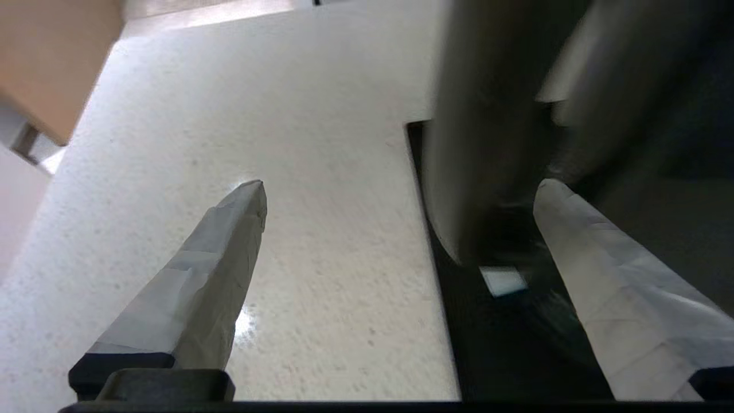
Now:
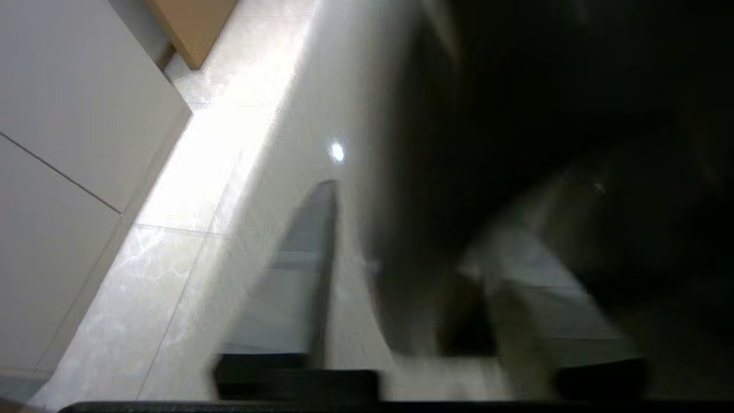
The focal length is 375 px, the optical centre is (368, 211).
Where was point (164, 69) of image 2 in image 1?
[27, 152]
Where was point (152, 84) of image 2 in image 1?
[9, 171]
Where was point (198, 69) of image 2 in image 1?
[67, 141]
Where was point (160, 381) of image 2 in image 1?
out of view
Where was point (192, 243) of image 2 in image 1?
hidden
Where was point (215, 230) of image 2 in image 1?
hidden
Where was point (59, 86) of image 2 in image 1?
out of view
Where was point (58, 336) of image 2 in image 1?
out of view
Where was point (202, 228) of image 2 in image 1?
hidden
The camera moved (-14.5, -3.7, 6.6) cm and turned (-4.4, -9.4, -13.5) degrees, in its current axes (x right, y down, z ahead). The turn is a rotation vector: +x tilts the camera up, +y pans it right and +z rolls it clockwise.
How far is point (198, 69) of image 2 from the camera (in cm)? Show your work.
In image 1: (67, 141)
Lens distortion: small
Corrected for the turn = (67, 141) rotated by (4.4, 9.4, 13.5) degrees = (176, 63)
Parallax in x = 176 - 198 = -22 px
Pixels from centre = 176 - 368 = -192 px
Depth = (focal length * move right - pixels from centre * move ahead) / parallax = (375 * (-14.5) - (-192) * 6.6) / (-22) = (-5437.5 - (-1267.2)) / (-22) = -4170.3 / (-22) = 189.6 cm
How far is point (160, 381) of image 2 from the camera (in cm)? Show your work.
In image 1: out of view, so can't triangulate
Depth ~ 111.0 cm
